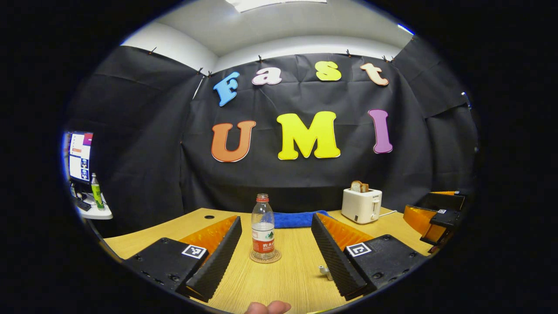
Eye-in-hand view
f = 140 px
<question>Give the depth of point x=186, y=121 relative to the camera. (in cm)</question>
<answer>Somewhere near 85.6 cm.</answer>
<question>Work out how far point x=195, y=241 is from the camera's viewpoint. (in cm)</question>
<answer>It's 8.0 cm away.</answer>
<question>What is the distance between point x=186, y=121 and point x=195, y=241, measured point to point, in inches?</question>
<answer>Somewhere around 42.4 in.</answer>
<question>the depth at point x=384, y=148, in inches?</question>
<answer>Roughly 25.8 in from the viewpoint.</answer>
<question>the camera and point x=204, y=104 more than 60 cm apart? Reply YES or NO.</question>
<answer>YES</answer>
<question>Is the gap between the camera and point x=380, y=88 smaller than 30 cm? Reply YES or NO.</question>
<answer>NO</answer>
